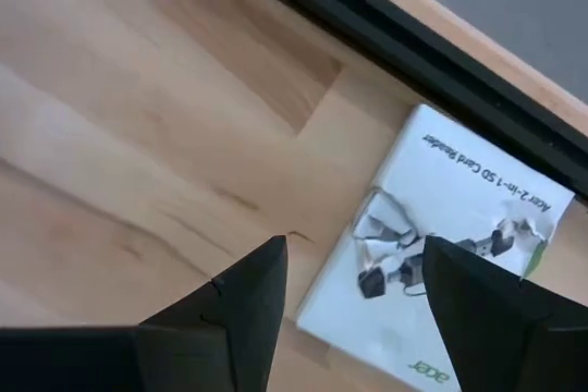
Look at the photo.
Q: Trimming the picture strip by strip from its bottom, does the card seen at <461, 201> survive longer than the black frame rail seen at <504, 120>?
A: No
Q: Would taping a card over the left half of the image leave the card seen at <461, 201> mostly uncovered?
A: Yes
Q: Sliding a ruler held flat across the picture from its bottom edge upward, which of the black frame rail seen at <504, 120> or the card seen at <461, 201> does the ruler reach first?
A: The card
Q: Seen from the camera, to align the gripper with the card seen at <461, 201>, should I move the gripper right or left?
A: Right
